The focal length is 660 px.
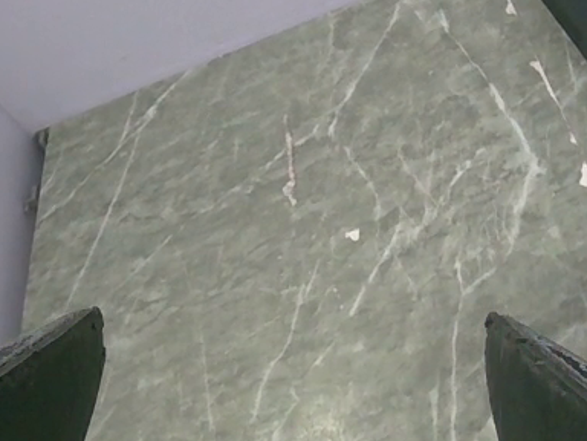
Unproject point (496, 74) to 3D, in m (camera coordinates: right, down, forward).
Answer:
(0.170, -0.122, 0.551)

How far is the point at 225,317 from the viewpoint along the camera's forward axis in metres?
0.527

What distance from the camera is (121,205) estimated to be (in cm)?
64.5

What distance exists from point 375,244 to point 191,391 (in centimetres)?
18.0

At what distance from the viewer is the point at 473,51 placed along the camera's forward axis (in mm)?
574

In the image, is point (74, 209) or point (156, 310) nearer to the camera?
point (156, 310)

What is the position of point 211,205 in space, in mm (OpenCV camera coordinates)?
(-73, -13, 598)

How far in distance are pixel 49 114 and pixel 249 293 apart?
0.381 metres

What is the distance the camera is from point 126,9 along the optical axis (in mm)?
669

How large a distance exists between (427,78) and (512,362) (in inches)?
19.05

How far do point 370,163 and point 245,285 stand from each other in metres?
0.145

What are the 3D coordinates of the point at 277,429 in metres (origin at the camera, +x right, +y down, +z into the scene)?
(-0.011, 0.147, 0.459)

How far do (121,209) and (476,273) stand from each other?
13.68 inches

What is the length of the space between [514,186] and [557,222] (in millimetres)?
45

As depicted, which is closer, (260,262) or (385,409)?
(385,409)

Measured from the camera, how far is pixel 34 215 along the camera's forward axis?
0.726 meters

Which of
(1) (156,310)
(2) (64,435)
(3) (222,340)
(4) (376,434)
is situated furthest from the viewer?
(1) (156,310)

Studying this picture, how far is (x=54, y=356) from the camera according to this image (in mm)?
122

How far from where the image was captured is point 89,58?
71.2 centimetres

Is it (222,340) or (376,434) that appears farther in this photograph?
(222,340)

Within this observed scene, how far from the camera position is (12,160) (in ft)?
2.415

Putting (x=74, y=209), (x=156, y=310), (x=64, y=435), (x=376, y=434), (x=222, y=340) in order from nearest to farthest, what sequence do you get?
(x=64, y=435)
(x=376, y=434)
(x=222, y=340)
(x=156, y=310)
(x=74, y=209)

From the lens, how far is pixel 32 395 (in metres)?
0.113
